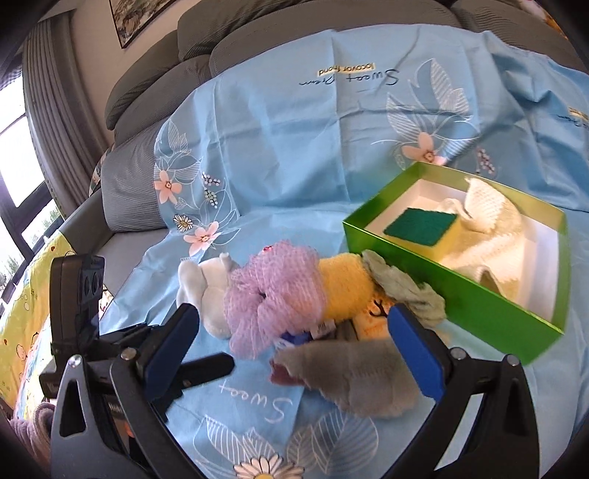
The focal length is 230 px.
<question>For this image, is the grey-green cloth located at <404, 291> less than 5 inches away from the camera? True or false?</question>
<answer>false</answer>
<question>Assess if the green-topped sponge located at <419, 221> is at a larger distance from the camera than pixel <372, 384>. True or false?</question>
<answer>true</answer>
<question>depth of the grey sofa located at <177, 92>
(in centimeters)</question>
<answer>55.4 centimeters</answer>
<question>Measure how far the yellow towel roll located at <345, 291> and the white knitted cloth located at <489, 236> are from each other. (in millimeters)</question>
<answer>218 millimeters</answer>
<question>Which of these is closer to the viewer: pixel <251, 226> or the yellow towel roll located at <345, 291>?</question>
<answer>the yellow towel roll located at <345, 291></answer>
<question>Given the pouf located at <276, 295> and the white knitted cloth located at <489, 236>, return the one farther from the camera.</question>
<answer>the white knitted cloth</answer>
